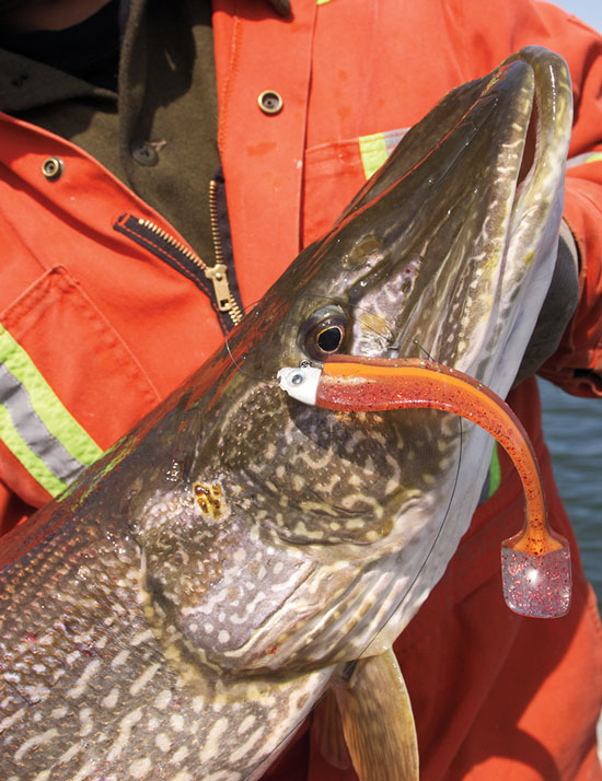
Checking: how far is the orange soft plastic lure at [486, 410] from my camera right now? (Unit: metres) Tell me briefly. Measured from the camera, the orange soft plastic lure at [486, 410] is 0.385 metres away.
